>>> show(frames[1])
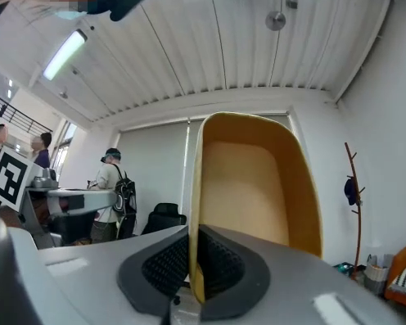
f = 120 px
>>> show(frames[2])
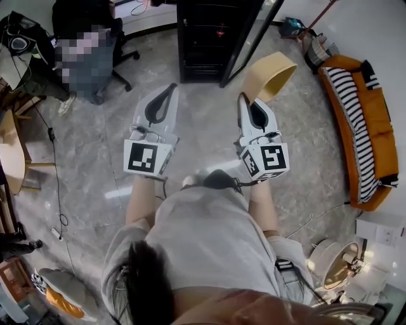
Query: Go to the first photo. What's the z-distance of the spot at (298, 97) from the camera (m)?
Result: 1.56
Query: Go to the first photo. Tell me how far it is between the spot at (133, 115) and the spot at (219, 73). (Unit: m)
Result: 1.77
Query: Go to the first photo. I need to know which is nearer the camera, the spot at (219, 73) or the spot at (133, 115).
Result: spot at (219, 73)
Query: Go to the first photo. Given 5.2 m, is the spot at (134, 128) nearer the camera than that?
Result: yes
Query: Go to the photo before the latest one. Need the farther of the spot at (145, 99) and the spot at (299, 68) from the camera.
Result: spot at (145, 99)
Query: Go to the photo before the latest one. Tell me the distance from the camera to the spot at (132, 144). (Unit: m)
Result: 2.25
